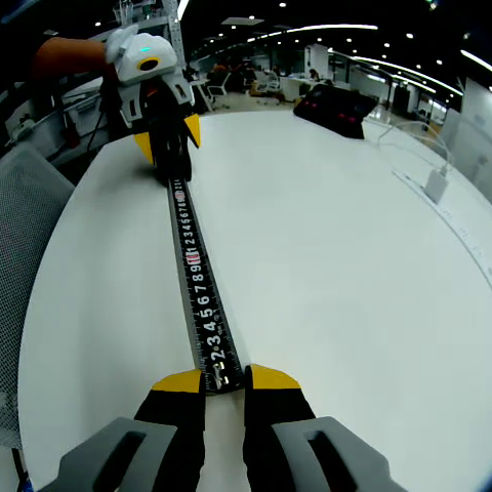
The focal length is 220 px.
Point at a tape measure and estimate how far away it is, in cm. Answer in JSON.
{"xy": [210, 337], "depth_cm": 13.0}
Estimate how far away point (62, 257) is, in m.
0.203
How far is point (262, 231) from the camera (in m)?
0.202
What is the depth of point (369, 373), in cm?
11.3
